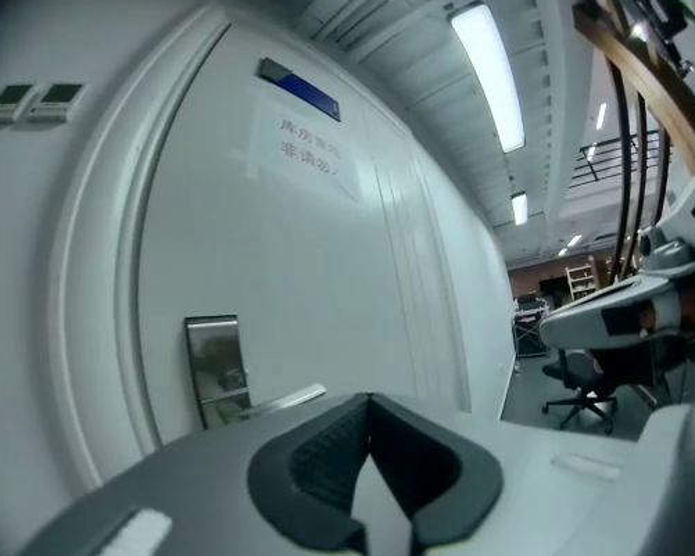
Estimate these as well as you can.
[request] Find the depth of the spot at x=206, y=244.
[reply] around 10.7 inches
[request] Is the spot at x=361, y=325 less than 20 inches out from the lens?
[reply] yes
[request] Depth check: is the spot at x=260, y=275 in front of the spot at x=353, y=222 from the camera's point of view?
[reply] yes
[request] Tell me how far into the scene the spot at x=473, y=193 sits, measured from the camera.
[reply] around 95.4 inches
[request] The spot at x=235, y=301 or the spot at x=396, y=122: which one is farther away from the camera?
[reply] the spot at x=396, y=122
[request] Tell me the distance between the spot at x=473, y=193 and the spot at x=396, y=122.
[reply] around 82.7 inches
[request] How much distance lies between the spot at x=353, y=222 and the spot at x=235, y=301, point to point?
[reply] around 13.0 inches
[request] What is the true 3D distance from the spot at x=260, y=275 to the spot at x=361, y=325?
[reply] around 9.1 inches
